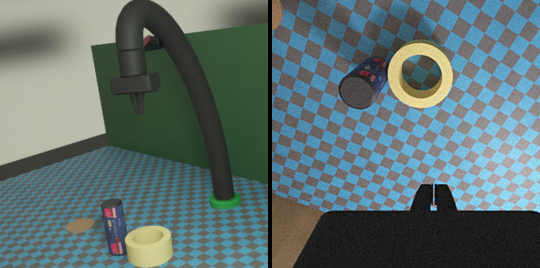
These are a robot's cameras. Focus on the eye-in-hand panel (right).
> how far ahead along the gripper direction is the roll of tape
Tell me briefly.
31.8 centimeters or so.
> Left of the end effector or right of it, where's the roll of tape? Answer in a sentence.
I'd say left.
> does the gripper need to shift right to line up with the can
no
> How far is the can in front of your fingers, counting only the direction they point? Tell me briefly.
21.3 centimeters ahead.
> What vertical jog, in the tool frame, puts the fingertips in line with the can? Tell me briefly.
1.3 centimeters up relative to the gripper axis.
